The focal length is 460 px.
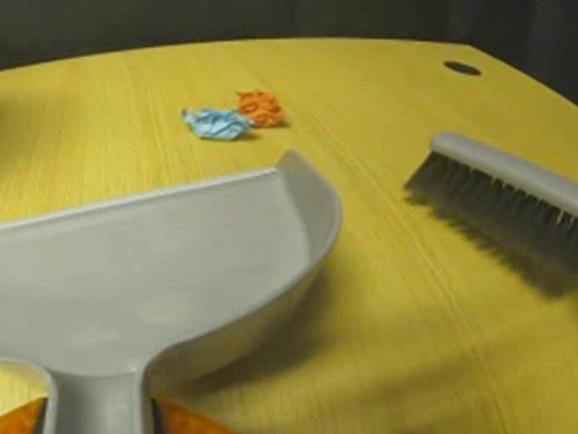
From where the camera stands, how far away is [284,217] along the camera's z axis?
24.8cm

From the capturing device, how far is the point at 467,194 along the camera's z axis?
0.917 feet

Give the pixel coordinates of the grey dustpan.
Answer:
(131, 276)

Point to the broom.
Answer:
[529, 205]

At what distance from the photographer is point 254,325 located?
15.5cm

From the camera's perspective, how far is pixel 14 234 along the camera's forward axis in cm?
23.4

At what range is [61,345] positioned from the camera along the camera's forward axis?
7.08 inches

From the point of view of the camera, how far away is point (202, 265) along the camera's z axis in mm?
224

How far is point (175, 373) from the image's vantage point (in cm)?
14.2

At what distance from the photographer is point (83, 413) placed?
0.367 ft
